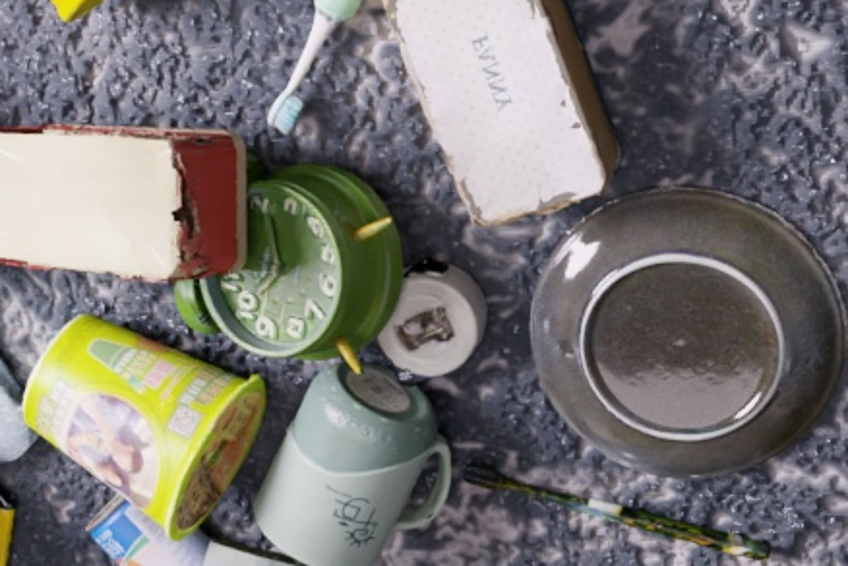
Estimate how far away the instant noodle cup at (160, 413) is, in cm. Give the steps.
Edges: (48, 347), (237, 473)
Real size ≈ 13.9 cm
Size in pixels = √((237 − 48)² + (473 − 347)²) = 227 px
Focal length ≈ 1780 px
Distance = focal length × real size ÷ size in pixels = 1780 × 13.9 ÷ 227 = 109.0 cm
